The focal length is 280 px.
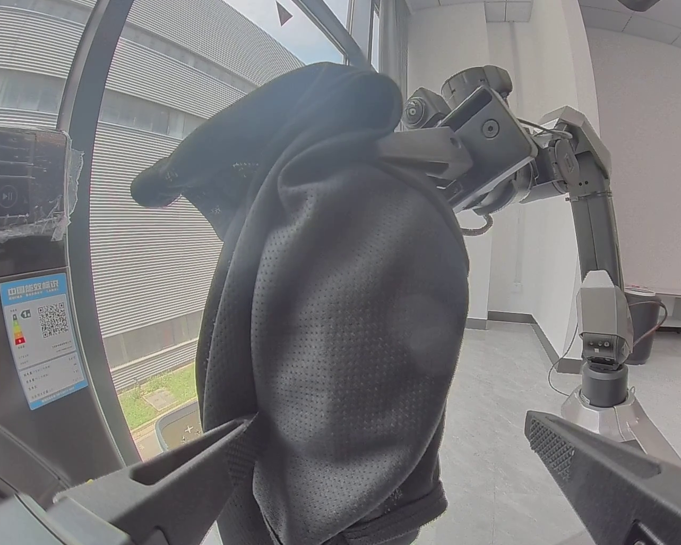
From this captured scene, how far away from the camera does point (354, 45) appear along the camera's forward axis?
155.4 cm

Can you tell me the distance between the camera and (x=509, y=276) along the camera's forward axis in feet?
6.83

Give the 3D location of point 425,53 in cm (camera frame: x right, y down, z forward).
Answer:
(67.5, -196.0, 198.1)

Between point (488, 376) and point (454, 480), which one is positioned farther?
point (488, 376)

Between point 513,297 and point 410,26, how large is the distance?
268.9 centimetres

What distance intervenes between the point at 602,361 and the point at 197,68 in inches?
52.44

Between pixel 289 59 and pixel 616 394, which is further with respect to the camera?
pixel 289 59

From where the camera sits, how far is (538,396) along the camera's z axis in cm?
103.5

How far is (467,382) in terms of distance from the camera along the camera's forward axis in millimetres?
1232

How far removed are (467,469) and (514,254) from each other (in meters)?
1.94

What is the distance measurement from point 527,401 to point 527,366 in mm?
419

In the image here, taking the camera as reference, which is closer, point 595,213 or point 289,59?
point 595,213

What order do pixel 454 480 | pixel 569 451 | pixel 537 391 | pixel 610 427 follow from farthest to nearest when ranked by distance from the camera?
pixel 537 391 → pixel 454 480 → pixel 610 427 → pixel 569 451

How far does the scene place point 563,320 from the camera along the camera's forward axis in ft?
4.11

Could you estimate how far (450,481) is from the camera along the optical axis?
606 mm

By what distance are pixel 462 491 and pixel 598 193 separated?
76.8cm

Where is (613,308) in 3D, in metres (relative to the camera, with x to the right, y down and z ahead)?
(0.404, 0.053, 0.287)

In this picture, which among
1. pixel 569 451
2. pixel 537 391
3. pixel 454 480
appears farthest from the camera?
pixel 537 391

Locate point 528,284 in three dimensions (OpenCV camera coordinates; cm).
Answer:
(158.9, 10.3, 201.0)

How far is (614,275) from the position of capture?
288 millimetres

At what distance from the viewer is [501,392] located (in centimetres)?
109.9

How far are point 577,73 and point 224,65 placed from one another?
178.9 cm

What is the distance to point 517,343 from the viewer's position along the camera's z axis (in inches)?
66.69
